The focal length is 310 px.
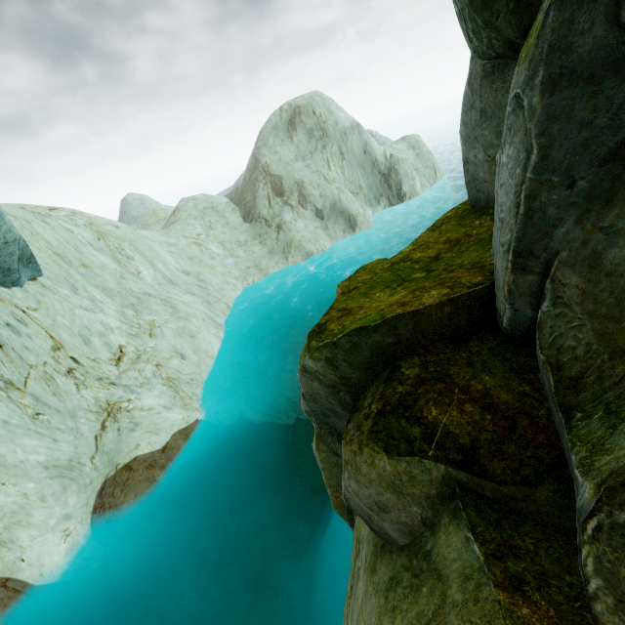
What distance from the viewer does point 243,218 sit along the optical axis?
105ft

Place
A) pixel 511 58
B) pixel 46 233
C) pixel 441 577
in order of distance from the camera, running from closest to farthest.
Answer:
1. pixel 441 577
2. pixel 511 58
3. pixel 46 233

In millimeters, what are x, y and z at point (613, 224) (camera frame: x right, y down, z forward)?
(2598, -762, 2695)

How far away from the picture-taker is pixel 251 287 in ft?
88.5

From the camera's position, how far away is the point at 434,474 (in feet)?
11.4

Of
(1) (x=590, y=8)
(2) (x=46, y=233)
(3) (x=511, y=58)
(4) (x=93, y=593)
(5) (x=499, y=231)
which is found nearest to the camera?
(1) (x=590, y=8)

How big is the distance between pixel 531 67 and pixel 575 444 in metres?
3.21

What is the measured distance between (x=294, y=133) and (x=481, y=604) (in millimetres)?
37337

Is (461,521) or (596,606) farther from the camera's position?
(461,521)

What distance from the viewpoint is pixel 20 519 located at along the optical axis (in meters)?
10.2

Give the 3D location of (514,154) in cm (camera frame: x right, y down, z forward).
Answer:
(210, -165, 326)

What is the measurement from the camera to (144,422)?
506 inches

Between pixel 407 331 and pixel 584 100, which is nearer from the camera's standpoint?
pixel 584 100

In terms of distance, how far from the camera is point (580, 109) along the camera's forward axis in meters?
2.60

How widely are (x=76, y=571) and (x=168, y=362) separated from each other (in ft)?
26.7

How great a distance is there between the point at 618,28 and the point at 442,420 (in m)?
3.73

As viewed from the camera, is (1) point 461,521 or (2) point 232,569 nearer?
(1) point 461,521

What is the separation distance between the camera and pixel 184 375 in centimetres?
1584

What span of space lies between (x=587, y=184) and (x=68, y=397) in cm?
1607

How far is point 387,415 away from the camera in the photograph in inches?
162

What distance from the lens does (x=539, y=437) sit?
321 cm

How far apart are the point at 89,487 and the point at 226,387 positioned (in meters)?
6.92

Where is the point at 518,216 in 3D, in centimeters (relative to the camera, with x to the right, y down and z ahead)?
(217, -102, 330)
